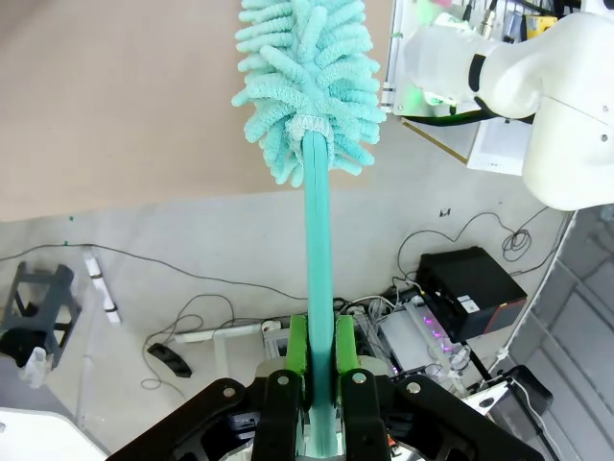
Operator: Say the depth of the spot at pixel (489, 176). Report lengths in metres. Just the number.
Robot: 1.7
Operator: How far from the camera would you say the spot at pixel (172, 299) is? Report lengths in metres. Just the number.
Robot: 1.7
Operator: So how far away from us is the spot at pixel (603, 305) in this picture? Report lengths in metres. Just the number.
Robot: 2.1
Operator: Depth check: is the spot at pixel (556, 281) in front of the spot at pixel (384, 384) from the camera's point of view?
Robot: No.
Operator: For this image, determine the depth of the spot at pixel (539, 259). Report lengths in metres. Just the number.
Robot: 2.4
Operator: In the actual world, the spot at pixel (384, 384) is how far from the spot at pixel (556, 281)? Report lengths in metres. Just the number.
Robot: 3.3
